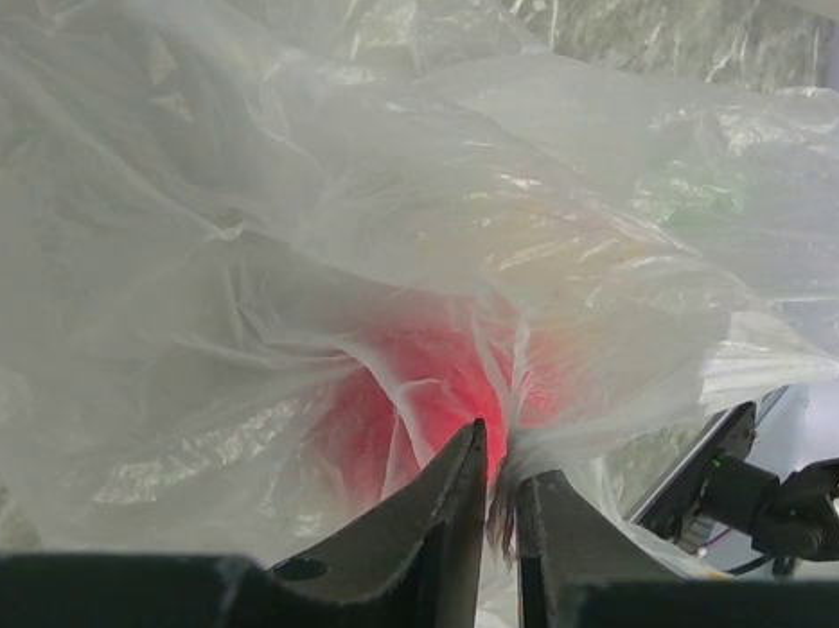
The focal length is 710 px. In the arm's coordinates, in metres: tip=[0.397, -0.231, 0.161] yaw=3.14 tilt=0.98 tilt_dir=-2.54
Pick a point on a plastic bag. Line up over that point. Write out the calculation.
Plastic bag: pixel (297, 218)
Going straight down, the gripper lands at: (183, 308)
Offset right in the image ≈ 0.039 m
Offset up in the image ≈ 0.027 m
Image right, in the arm's axes = (cos(yaw), sin(yaw)) = (cos(3.14), sin(3.14)) = (-1.000, 0.002)
Image up, in the arm's axes = (-sin(yaw), cos(yaw)) = (-0.002, -1.000)
Move = offset right × image right + offset up × image up = 0.039 × (-1.000, 0.002) + 0.027 × (-0.002, -1.000) = (-0.039, -0.027) m
Target = tip + move = (0.397, -0.231) + (-0.039, -0.027) = (0.358, -0.258) m
Distance to move = √((-0.039)² + (-0.027)²) = 0.047 m
Lined up to begin with (within 0.02 m)? 0.047 ≥ 0.02, so no
